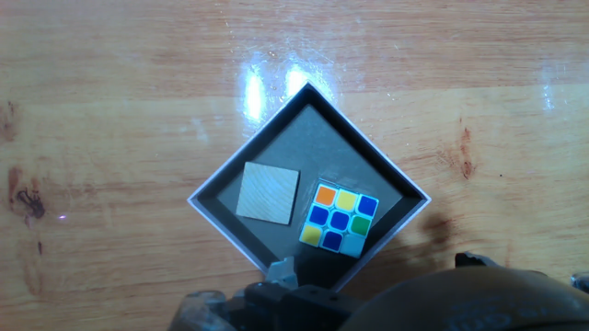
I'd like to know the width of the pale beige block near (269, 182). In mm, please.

48

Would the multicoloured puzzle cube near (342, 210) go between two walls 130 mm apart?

yes

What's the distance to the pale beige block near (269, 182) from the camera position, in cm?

37.0

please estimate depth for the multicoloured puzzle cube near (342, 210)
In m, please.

0.362

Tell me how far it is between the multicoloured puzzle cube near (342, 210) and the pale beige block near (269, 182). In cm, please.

6.9

